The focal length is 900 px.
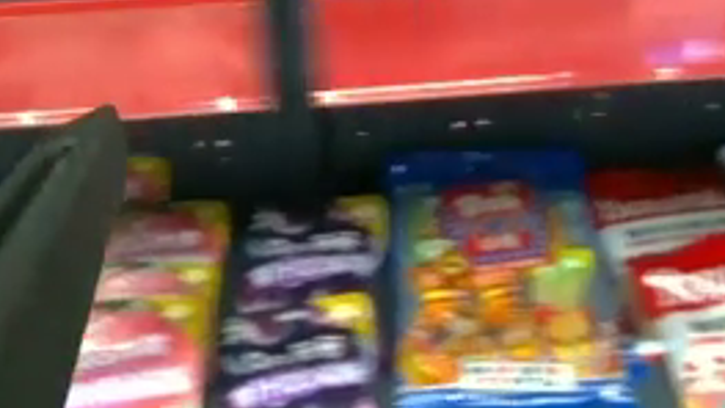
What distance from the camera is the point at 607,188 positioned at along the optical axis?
760 mm

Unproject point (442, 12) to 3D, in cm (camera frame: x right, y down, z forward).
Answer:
(2.6, -6.1, 29.1)

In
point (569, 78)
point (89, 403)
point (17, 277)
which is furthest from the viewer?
point (89, 403)

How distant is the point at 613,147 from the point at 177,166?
36.8cm

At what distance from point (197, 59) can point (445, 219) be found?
425 millimetres

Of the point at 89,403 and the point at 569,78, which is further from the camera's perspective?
the point at 89,403

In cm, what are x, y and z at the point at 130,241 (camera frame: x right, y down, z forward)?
(-18.1, 3.0, 73.1)

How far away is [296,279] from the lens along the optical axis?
702 millimetres

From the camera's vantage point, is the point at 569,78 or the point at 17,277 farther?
the point at 569,78

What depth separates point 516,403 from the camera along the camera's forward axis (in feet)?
2.024

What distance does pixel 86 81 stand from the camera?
0.301 metres

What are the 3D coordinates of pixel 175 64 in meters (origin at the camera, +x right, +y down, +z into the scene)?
(-0.060, -0.045, 0.299)

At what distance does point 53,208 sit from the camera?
105 millimetres

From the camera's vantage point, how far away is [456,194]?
71.7 centimetres

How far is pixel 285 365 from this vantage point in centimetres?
65.7

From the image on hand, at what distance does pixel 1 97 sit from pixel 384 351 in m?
0.410

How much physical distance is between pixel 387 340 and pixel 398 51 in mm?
402

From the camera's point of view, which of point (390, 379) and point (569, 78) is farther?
point (390, 379)

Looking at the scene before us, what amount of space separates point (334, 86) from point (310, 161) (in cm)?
45.2

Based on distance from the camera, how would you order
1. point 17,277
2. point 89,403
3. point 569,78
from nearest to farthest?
point 17,277
point 569,78
point 89,403

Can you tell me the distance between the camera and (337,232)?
72.5 cm

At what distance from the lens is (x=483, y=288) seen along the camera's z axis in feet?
2.175

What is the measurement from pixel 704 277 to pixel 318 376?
0.287 meters
